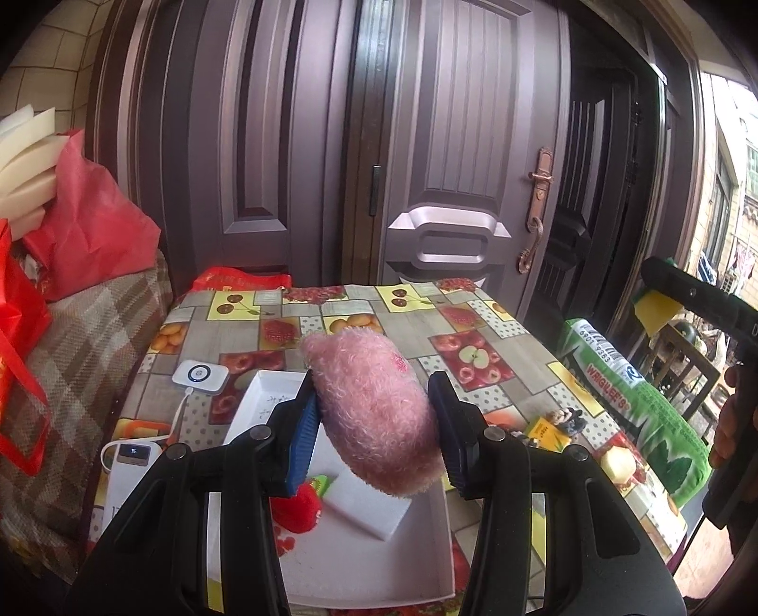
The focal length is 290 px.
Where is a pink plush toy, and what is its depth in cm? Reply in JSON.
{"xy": [380, 424], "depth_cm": 8.7}
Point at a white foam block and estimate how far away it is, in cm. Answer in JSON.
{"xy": [377, 512], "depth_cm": 26.0}
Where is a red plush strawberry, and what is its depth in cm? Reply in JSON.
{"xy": [298, 512], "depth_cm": 22.0}
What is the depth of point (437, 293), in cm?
76.8
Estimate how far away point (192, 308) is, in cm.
57.2
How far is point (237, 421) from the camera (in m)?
0.323
